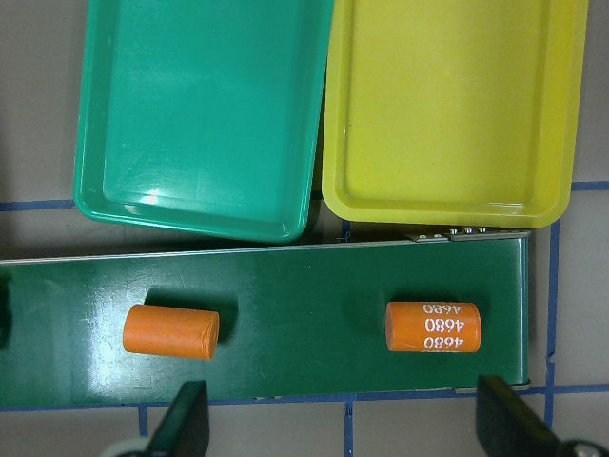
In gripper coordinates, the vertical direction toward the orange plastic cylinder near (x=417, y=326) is down.
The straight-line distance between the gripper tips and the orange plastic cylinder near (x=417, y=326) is 26.8 cm.
